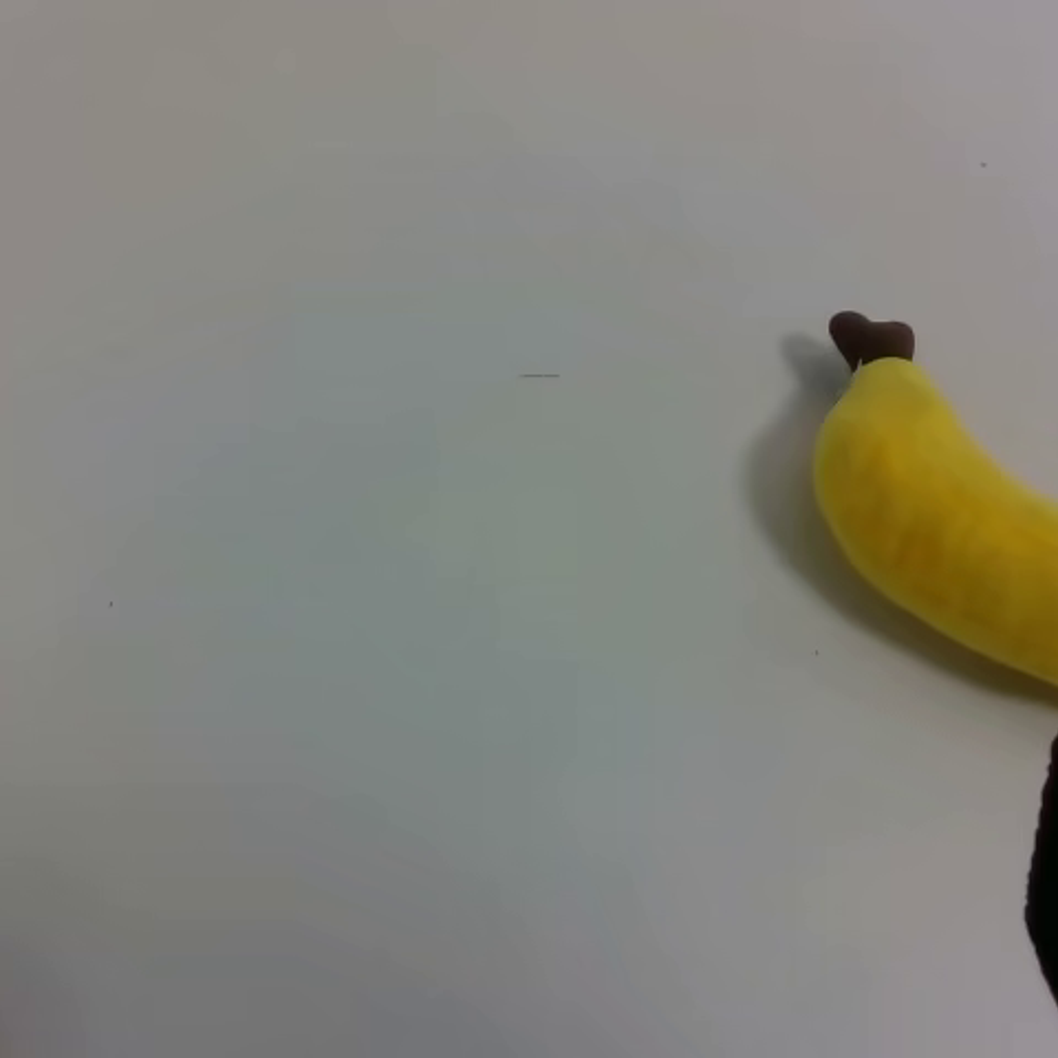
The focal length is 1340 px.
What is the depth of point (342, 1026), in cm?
34.0
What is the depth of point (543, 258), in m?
0.48
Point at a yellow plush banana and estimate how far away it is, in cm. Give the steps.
Pixel: (968, 530)
Edge pixels: (902, 609), (1017, 481)
Span in pixels = √((1017 − 902)² + (609 − 481)²) = 172 px
True span ≈ 4.8 cm
Depth = focal length × true span / span in pixels = 1340 × 4.8 / 172 = 37.4 cm
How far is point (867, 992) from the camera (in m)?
0.35
